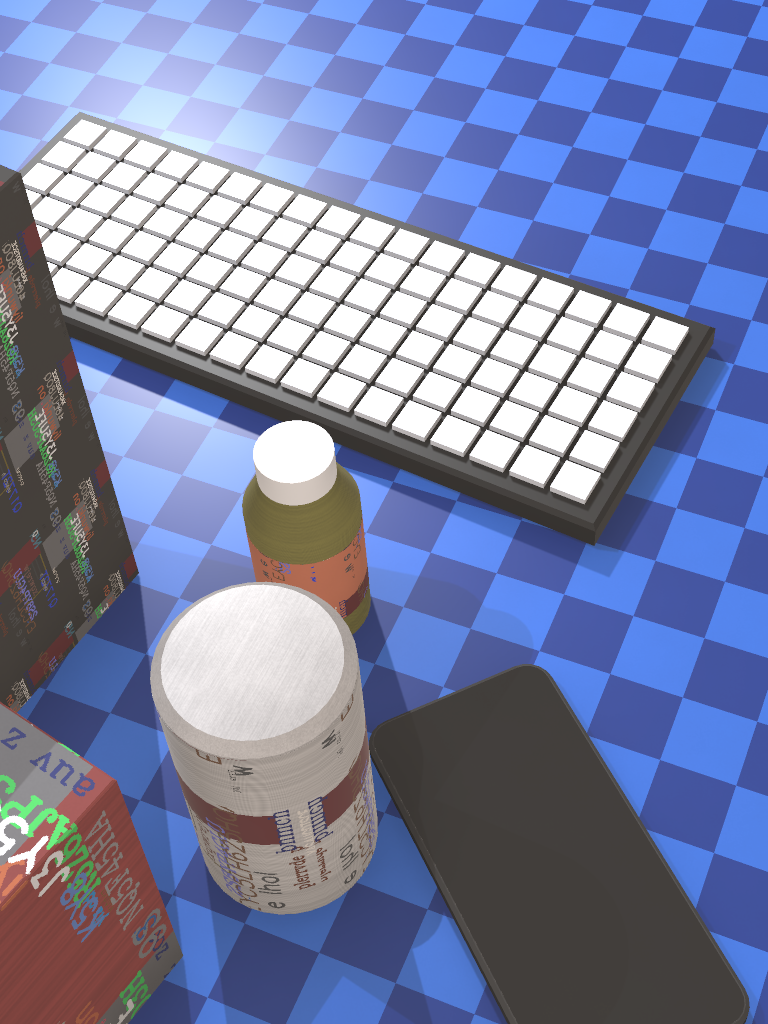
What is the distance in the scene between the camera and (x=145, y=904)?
531 millimetres

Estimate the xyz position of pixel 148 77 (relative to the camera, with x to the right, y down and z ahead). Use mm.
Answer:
(-130, -239, 891)

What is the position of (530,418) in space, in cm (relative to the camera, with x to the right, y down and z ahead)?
(6.4, -4.1, 70.3)

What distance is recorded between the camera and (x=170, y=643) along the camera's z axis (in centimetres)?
51.5

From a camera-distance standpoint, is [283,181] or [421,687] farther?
[283,181]

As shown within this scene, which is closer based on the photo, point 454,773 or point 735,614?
point 454,773

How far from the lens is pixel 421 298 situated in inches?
29.71

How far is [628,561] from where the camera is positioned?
2.213 ft

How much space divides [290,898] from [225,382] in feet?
0.835

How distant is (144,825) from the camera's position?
2.006ft

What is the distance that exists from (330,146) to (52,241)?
6.20 inches

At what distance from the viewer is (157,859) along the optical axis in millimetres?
603

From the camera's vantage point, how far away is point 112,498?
25.19 inches

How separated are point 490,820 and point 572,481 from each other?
0.157 m

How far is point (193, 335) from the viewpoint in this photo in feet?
2.441

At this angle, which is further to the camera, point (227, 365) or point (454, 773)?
point (227, 365)

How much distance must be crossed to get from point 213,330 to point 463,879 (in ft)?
0.954
